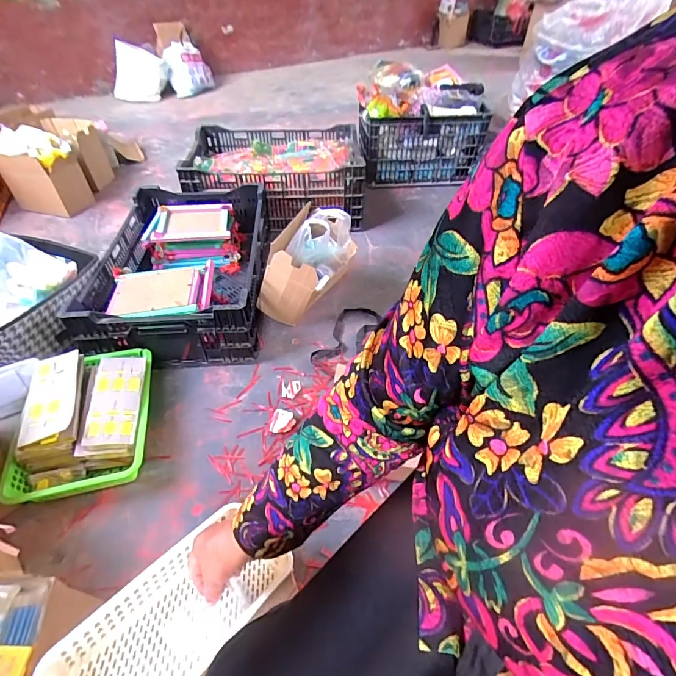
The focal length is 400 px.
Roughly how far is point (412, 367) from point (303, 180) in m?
1.213

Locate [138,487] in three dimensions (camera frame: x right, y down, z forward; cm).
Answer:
(-38.9, 29.2, 77.6)

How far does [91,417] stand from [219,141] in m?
1.301

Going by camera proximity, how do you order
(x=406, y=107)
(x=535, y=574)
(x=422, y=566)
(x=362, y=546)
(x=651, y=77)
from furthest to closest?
(x=406, y=107), (x=362, y=546), (x=422, y=566), (x=535, y=574), (x=651, y=77)

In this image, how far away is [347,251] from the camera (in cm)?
105.6

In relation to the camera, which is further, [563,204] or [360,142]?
[360,142]

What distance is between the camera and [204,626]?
488mm

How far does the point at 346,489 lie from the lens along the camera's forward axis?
1.276ft

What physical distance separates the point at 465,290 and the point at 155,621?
1.788 ft

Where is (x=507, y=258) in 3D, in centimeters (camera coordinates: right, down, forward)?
(7.3, -3.4, 17.2)

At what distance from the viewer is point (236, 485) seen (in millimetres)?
778

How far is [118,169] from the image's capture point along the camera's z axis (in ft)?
6.110

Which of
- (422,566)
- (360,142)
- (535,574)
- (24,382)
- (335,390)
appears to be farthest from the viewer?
(360,142)

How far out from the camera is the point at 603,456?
0.152 m

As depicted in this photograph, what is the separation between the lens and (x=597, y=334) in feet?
0.503

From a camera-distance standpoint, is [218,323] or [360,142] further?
[360,142]

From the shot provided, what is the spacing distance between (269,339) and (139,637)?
27.07 inches

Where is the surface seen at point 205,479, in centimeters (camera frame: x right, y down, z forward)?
(-26.1, 27.9, 78.5)

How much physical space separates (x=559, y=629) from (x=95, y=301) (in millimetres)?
1104

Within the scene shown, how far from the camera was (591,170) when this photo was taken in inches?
5.45

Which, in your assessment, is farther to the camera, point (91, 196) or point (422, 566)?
point (91, 196)

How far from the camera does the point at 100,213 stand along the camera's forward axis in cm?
154.8

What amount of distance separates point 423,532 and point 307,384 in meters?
0.661
